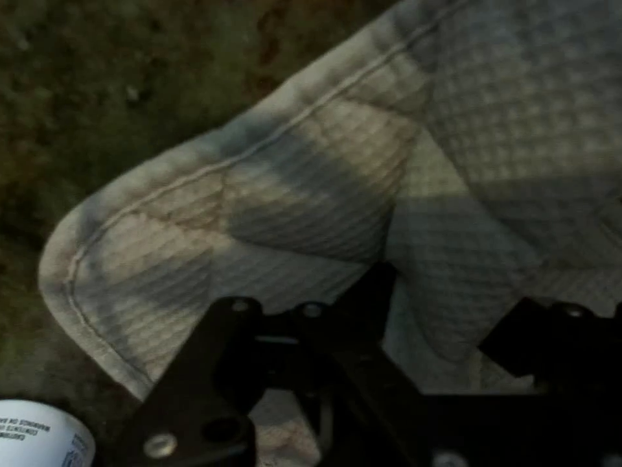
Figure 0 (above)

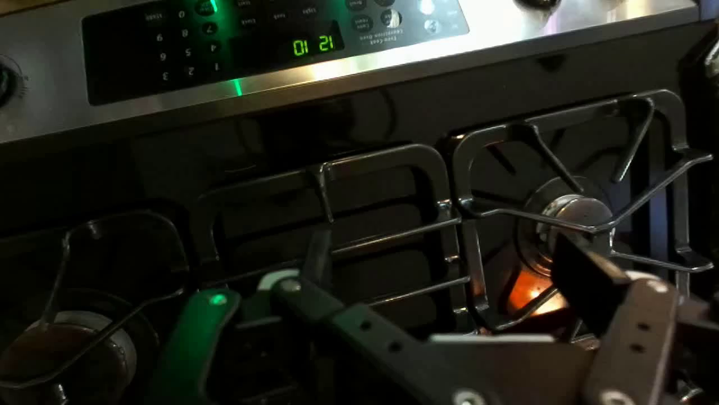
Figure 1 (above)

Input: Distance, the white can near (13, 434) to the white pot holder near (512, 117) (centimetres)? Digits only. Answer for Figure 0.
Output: 19.3
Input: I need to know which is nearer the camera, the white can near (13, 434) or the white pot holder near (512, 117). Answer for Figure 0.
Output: white pot holder
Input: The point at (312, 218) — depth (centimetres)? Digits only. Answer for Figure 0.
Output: 13.8
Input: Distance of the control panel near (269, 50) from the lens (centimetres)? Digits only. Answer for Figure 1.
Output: 33.1
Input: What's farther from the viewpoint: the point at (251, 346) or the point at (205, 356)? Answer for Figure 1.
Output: point at (251, 346)
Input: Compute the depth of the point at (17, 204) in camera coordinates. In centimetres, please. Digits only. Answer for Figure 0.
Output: 14.5
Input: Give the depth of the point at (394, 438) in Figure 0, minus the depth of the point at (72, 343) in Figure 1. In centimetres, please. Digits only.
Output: -23.7
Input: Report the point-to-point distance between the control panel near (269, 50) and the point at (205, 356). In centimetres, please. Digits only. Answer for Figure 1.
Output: 29.2
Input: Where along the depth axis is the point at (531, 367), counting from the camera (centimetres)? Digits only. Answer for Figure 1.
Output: 8.7
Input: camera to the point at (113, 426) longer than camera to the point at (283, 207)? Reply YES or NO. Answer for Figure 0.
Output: YES.
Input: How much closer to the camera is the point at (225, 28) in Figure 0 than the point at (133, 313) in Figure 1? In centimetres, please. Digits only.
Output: 17.5
